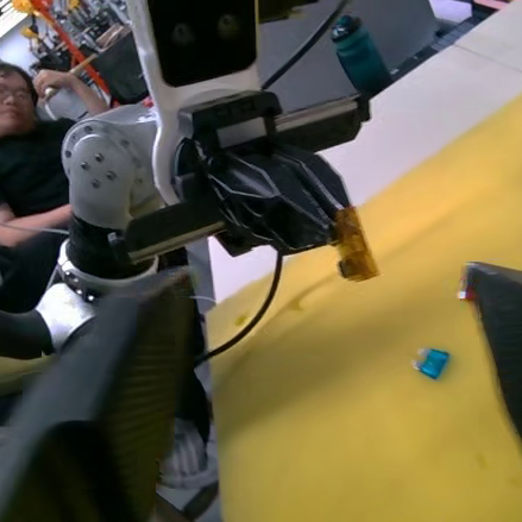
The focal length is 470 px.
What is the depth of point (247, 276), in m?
0.478
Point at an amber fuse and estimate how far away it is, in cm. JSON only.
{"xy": [354, 246], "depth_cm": 12.3}
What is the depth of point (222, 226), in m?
0.191
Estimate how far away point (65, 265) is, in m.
0.322
